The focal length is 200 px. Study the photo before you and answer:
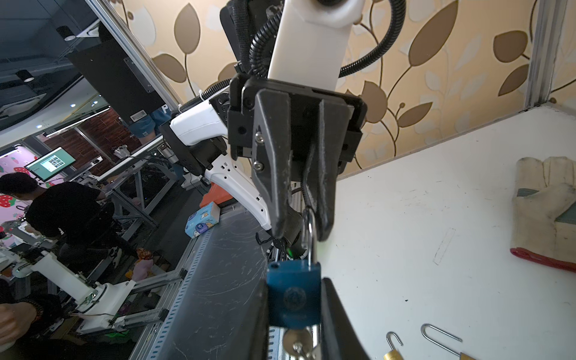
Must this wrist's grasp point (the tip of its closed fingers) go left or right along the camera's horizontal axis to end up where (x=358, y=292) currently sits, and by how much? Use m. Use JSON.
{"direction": "right", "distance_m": 0.137}

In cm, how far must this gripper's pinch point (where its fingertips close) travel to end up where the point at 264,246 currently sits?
59.6

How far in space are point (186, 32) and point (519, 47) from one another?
931 mm

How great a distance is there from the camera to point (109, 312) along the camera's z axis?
27.88 inches

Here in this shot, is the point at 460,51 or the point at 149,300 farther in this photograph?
the point at 149,300

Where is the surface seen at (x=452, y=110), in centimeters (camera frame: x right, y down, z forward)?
(51.0, -19.6, 65.7)

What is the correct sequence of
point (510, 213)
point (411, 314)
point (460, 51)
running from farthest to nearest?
point (460, 51)
point (510, 213)
point (411, 314)

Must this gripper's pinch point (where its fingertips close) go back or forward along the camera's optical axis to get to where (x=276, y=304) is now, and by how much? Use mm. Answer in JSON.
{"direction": "back", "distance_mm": 18}

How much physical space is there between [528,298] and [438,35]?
588mm

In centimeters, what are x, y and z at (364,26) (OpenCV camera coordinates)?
(18.5, -37.6, 54.4)

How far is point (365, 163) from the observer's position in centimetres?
78.0

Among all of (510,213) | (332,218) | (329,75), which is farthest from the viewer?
(510,213)

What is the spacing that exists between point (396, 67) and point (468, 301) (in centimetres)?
56.1

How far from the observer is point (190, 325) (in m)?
0.566

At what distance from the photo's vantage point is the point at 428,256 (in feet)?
1.388

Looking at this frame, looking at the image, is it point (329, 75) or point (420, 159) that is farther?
point (420, 159)

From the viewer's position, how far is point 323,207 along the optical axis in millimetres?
102

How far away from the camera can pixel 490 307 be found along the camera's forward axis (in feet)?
1.079

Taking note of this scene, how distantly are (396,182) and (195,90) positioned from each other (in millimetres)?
693

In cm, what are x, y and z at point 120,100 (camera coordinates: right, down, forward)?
(-60.8, -24.1, 70.0)

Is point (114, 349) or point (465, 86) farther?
point (114, 349)

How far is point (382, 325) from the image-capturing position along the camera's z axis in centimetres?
37.5

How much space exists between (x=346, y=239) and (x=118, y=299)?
856 mm

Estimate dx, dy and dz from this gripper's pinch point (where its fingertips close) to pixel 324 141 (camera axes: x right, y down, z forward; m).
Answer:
(0.018, -0.069, 0.026)

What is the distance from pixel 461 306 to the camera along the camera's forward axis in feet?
1.131

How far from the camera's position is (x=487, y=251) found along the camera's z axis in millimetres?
382

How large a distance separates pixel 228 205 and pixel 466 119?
0.979 meters
